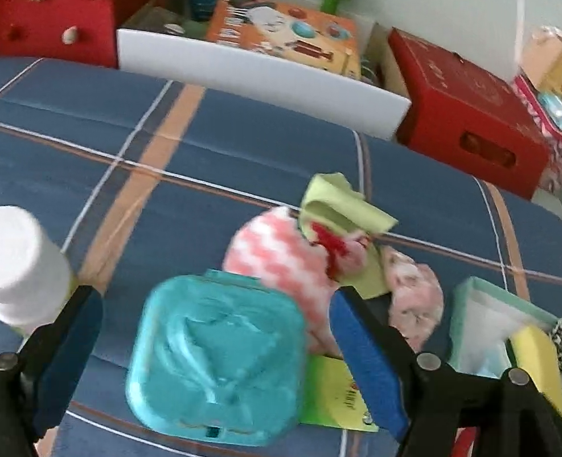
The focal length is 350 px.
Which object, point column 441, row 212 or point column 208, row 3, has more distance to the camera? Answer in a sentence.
Seen from the camera, of point column 441, row 212 and point column 208, row 3 the further one is point column 208, row 3.
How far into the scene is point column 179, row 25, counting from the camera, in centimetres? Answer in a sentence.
Point column 179, row 25 sits 43.4 cm from the camera.
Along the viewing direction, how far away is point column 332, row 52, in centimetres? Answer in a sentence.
The distance from the camera to point column 332, row 52 is 47.4 cm.
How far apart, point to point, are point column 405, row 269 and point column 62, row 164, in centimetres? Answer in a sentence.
The segment joining point column 405, row 269 and point column 62, row 164 has a length of 31.3 cm.
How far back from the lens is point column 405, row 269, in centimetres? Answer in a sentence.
Along the camera's viewing axis, point column 405, row 269 is 27.1 cm out.
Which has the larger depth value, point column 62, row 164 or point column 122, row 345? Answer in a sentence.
Between point column 62, row 164 and point column 122, row 345, the object deeper in the scene is point column 62, row 164.
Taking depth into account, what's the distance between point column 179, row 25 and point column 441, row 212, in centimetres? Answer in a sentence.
The distance of point column 179, row 25 from point column 441, row 212 is about 43.6 cm.
